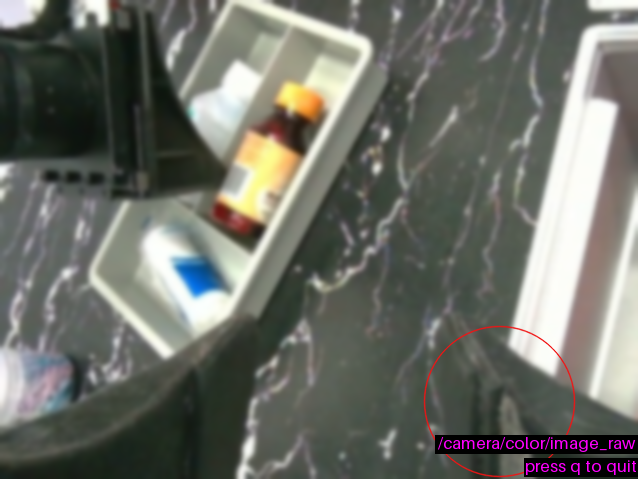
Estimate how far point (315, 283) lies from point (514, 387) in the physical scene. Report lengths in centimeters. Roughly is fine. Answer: 29
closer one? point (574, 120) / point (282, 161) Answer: point (574, 120)
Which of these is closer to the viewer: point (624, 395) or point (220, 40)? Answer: point (624, 395)
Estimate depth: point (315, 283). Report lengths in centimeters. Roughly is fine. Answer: 38
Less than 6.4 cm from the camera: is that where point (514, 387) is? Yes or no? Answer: No
